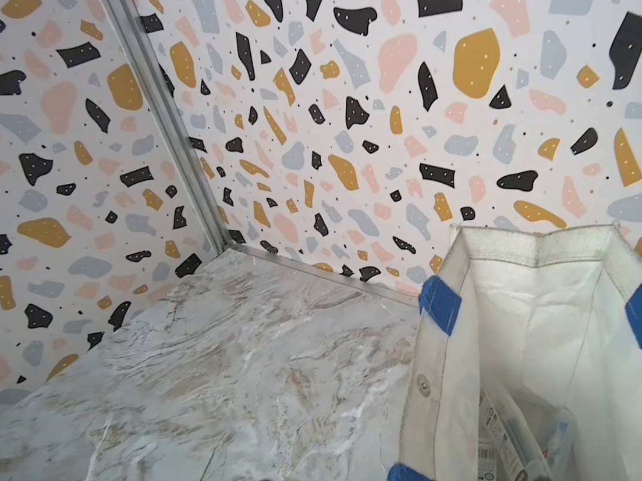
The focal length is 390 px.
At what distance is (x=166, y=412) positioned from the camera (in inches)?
22.17

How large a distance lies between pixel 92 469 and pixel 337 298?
0.375m

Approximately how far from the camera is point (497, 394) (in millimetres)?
365

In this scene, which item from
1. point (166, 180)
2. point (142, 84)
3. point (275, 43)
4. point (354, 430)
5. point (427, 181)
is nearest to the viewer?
point (354, 430)

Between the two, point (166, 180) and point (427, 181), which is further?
point (166, 180)

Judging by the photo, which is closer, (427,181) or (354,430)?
(354,430)

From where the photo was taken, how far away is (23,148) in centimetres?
69.0

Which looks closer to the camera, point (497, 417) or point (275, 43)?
point (497, 417)

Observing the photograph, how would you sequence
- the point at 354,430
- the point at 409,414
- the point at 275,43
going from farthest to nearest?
the point at 275,43 → the point at 354,430 → the point at 409,414

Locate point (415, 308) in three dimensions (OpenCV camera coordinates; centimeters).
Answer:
(15.2, 10.2, 60.0)

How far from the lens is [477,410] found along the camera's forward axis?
0.276 meters

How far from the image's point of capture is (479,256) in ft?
1.089

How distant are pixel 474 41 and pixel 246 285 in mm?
536

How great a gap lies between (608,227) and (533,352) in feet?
0.449

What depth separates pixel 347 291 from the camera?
2.228 ft

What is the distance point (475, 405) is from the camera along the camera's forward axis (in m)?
0.273

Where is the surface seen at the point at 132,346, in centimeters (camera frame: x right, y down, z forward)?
(-29.1, 16.3, 69.5)

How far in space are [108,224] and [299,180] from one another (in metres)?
0.348

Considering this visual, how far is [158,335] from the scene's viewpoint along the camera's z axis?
0.702 m

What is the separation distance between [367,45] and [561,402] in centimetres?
45.6

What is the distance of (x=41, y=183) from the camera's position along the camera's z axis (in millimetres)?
711

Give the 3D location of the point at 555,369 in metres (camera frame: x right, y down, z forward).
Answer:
(0.244, 0.125, 0.358)

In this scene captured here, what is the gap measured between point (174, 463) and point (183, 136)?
0.549 meters
